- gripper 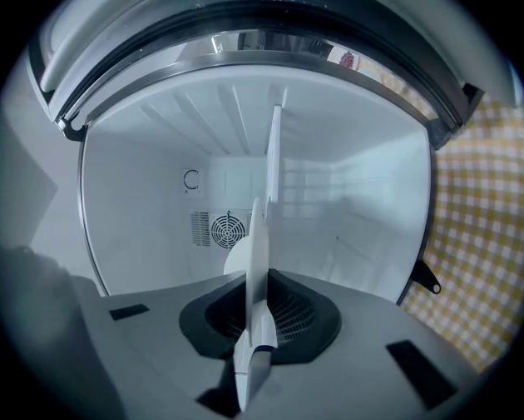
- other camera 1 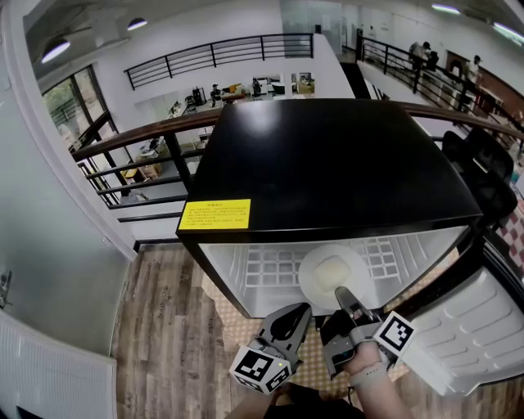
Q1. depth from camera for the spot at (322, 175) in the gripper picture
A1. Around 267 millimetres.

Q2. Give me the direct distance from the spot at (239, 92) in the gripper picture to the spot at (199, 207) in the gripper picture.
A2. Best guess: 256 millimetres.

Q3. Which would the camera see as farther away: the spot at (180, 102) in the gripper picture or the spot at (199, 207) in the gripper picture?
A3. It's the spot at (199, 207) in the gripper picture.

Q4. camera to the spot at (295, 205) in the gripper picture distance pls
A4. I'd say 279 millimetres.

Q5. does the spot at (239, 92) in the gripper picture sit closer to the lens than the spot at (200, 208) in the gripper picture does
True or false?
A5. true

